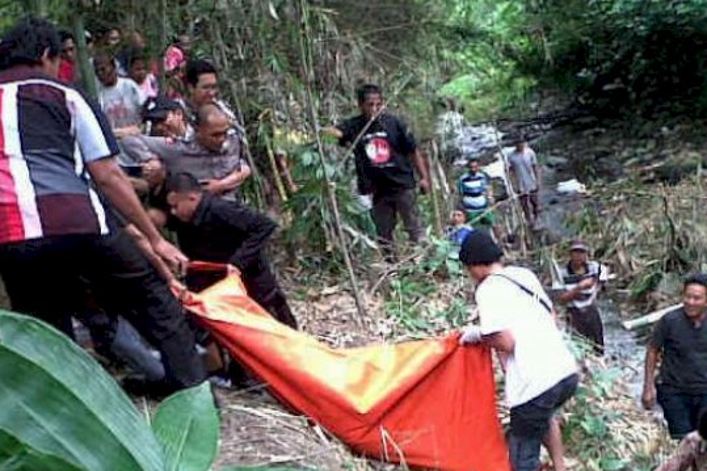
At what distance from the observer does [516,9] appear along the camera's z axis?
742 inches

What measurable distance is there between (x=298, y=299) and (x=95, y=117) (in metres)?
3.35

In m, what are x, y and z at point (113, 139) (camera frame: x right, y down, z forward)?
(-0.78, -0.31, 3.92)

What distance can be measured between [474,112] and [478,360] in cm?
1718

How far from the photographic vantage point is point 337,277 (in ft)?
24.9

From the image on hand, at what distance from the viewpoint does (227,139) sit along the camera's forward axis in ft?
18.5

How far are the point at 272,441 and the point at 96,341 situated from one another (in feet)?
2.94

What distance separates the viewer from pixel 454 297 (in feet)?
24.8

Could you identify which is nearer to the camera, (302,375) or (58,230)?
(58,230)

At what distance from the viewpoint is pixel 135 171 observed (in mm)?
5384

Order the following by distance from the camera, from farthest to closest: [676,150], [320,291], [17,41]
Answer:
[676,150]
[320,291]
[17,41]

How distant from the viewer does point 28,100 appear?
12.4 ft

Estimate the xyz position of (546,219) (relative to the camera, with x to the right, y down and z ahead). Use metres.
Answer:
(2.25, -0.18, 14.05)

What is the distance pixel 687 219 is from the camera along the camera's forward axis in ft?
36.1

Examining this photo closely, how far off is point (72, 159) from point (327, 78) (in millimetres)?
3702

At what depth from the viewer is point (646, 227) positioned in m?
11.6

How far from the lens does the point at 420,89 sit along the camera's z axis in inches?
374

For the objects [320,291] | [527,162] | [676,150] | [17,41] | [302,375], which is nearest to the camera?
[17,41]

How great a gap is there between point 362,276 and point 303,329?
1.33m

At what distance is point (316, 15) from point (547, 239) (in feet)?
21.2

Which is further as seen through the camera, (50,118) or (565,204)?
(565,204)

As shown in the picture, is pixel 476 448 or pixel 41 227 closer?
pixel 41 227

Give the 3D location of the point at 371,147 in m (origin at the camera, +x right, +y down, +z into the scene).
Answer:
(0.12, -0.59, 8.06)
